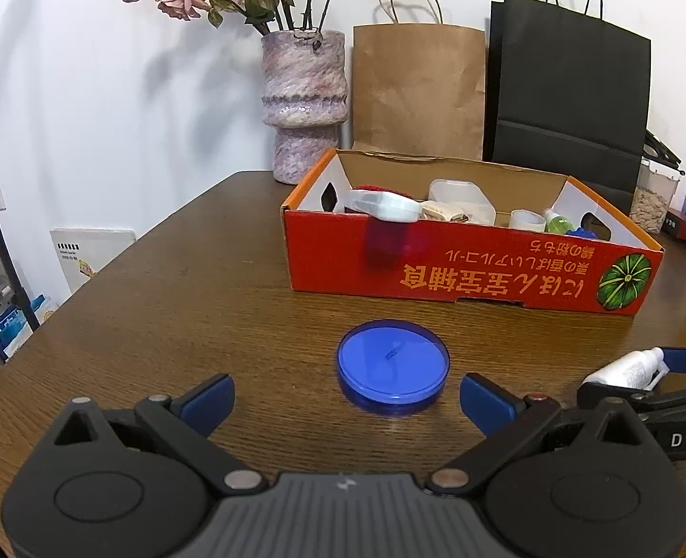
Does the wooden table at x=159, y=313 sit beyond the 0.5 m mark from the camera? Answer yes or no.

no

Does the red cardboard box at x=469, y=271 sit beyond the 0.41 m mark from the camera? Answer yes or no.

no

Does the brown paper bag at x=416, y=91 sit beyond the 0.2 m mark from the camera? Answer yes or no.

yes

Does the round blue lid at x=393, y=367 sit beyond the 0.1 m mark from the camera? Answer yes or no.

yes

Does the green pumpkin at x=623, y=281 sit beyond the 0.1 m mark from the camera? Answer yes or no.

yes

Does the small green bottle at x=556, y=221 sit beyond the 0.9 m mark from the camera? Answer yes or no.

no

